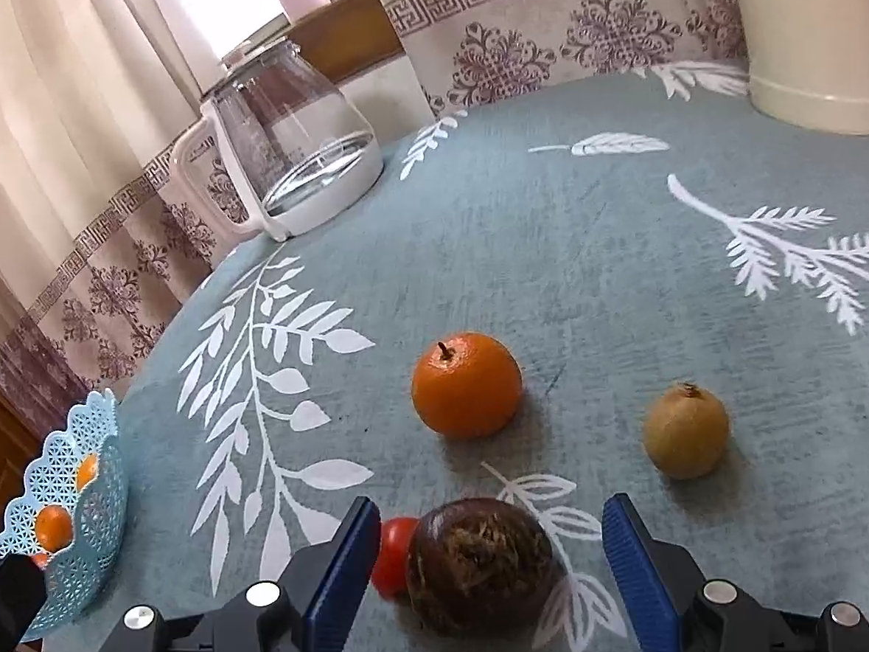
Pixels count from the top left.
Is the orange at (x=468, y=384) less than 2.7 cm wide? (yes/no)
no

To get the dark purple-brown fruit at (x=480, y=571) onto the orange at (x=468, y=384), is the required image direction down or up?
up

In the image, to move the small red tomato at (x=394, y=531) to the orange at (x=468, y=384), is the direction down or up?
up

